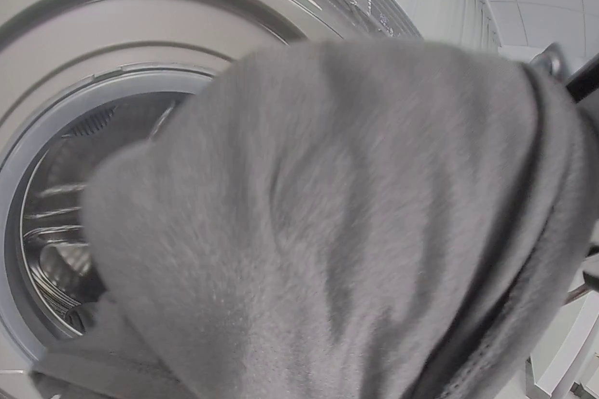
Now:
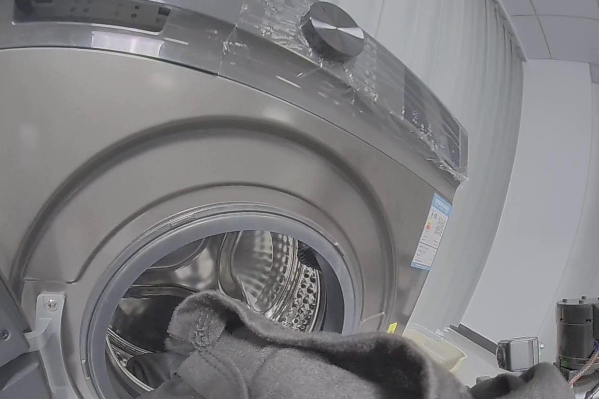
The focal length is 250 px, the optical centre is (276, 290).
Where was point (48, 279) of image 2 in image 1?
out of view
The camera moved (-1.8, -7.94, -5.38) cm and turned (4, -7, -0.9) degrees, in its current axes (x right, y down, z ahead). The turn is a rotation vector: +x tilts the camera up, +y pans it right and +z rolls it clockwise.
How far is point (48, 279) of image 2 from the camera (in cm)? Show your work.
Match in image 1: out of view, so can't triangulate
Depth ≈ 15.8 cm
